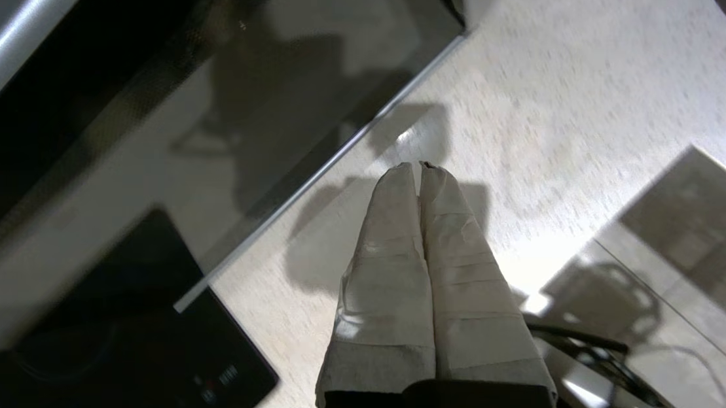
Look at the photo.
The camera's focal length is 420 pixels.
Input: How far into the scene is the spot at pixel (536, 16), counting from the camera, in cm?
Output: 34.3 centimeters.
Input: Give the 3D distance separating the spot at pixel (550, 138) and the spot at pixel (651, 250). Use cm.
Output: 11.4 centimeters.
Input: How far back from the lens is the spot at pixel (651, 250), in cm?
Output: 31.5 centimeters.
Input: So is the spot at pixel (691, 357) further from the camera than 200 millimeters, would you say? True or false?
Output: True.
